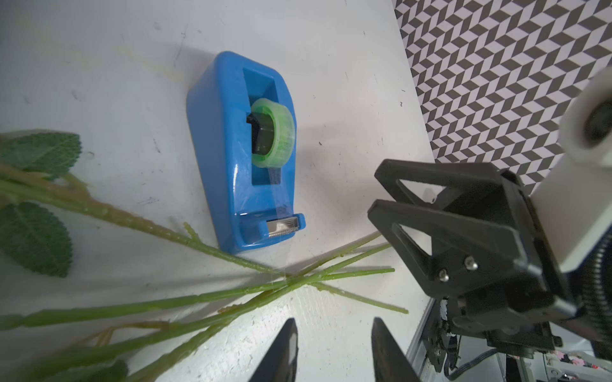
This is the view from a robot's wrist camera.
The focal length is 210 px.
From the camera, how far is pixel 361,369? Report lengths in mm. 234 millimeters
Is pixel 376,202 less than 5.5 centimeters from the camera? no
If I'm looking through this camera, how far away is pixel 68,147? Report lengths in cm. 10.9 centimeters
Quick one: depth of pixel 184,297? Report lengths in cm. 13.3 centimeters
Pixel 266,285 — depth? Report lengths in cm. 17.2 centimeters
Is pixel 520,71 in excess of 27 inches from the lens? no
